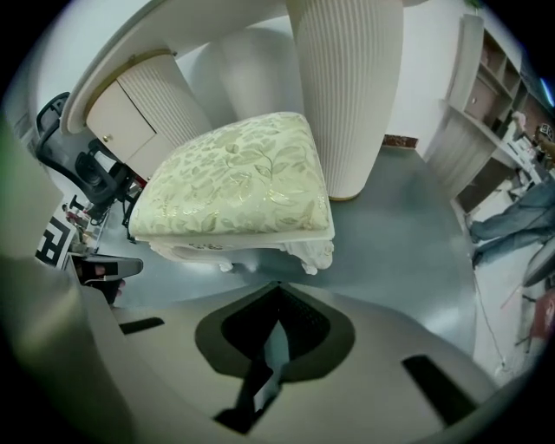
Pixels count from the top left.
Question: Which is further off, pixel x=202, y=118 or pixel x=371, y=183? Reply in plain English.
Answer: Of the pair pixel x=202, y=118 and pixel x=371, y=183, the one farther out is pixel x=371, y=183.

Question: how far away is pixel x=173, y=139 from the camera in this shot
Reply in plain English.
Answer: In this image, the depth of pixel x=173, y=139 is roughly 33.7 centimeters.

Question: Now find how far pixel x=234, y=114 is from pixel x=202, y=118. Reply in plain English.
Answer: A string stretched from pixel x=202, y=118 to pixel x=234, y=114 would measure 32.2 centimeters.

